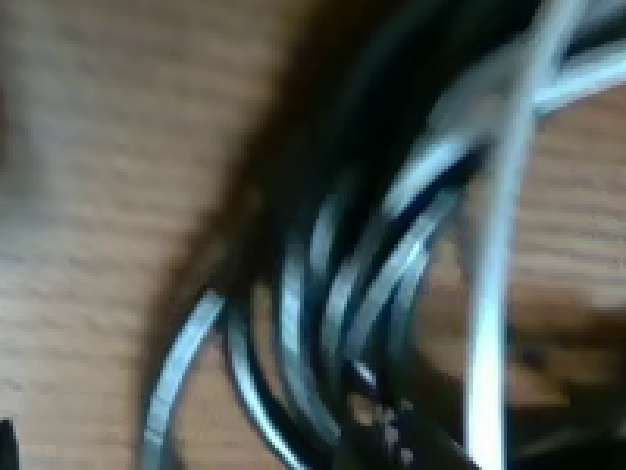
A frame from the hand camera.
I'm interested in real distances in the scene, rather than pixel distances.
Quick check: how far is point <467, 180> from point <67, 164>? 4.4 centimetres
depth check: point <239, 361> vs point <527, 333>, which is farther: point <527, 333>
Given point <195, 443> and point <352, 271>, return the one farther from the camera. point <195, 443>
